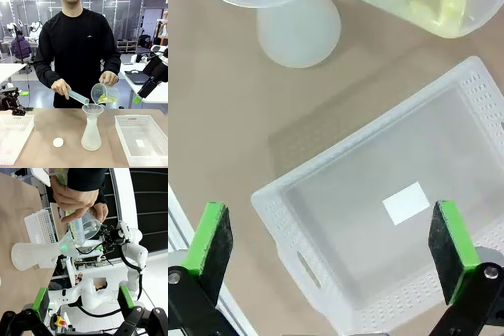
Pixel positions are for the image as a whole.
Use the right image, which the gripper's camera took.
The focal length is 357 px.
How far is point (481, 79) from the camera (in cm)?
35.6
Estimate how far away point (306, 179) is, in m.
0.438
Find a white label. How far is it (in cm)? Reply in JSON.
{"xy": [406, 204], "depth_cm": 42.6}
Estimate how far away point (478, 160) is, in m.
0.421
